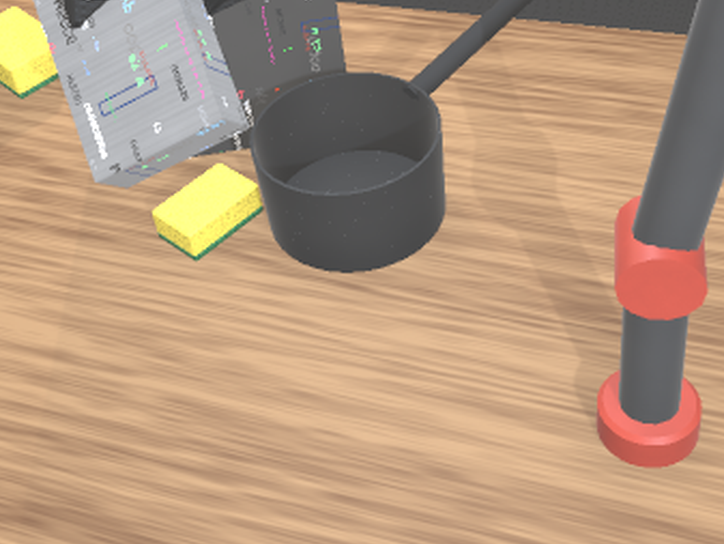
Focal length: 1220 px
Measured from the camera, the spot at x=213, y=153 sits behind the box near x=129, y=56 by 19.9 inches.
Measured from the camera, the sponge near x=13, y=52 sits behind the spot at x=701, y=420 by 15.0 inches.
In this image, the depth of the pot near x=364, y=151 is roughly 46.5 inches.
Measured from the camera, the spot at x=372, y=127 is 45.7 inches away.
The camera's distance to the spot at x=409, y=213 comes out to 41.2 inches.
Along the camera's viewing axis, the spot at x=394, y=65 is 50.4 inches out.
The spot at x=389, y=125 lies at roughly 45.4 inches from the camera.
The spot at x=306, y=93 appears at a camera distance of 44.2 inches.
